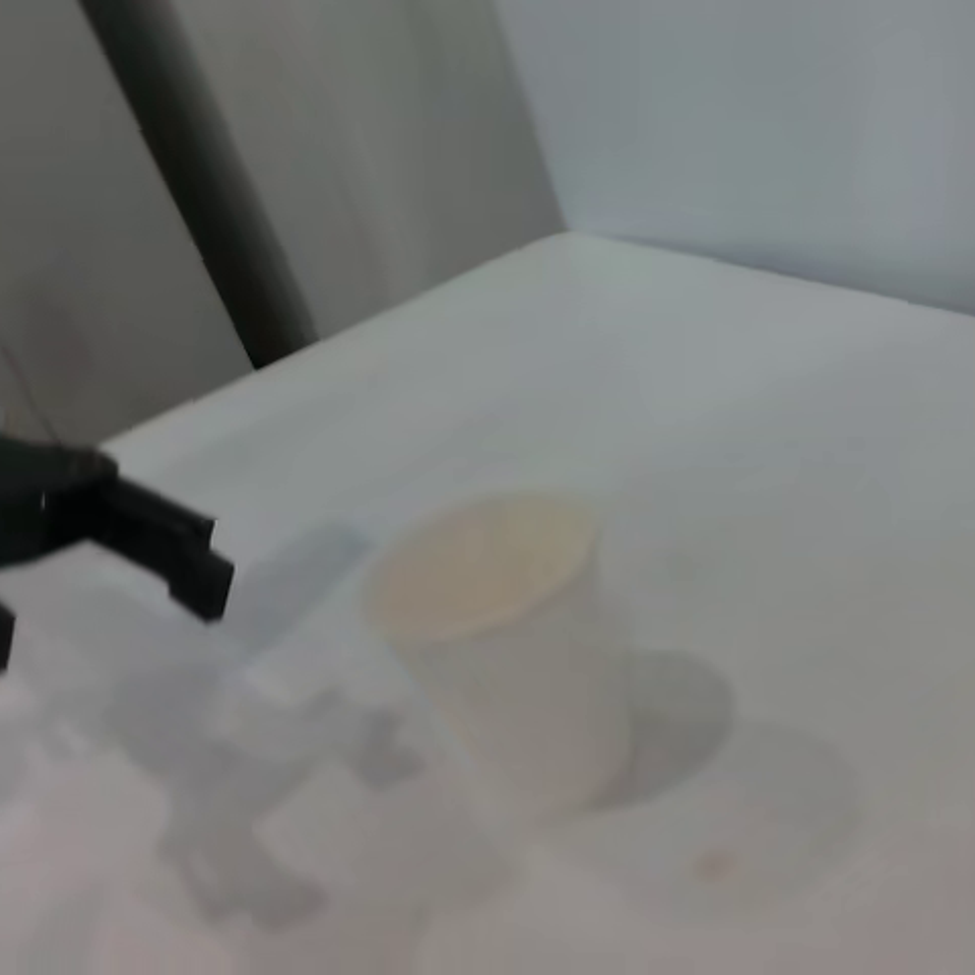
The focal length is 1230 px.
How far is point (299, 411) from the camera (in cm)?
71.6
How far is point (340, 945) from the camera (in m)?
0.351
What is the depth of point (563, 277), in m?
0.793
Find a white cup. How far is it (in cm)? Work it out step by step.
Location: (555, 716)
Endpoints: (447, 513), (613, 776)
Size in pixels = √((613 - 447)² + (776 - 513)²) = 311 px
True size ≈ 9.5 cm
Depth = focal length × true size / size in pixels = 1230 × 9.5 / 311 = 37.6 cm
